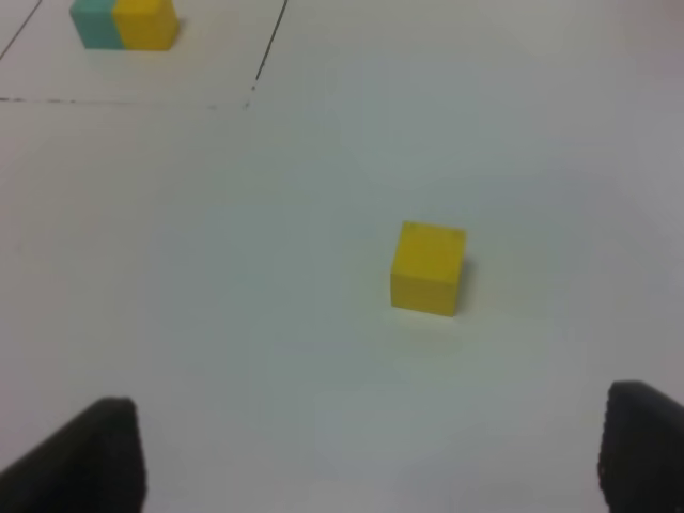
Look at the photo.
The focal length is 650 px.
### Robot, how far are your fingertips from the yellow cube @ column 428, row 267? In cm, please.
roughly 27.3 centimetres

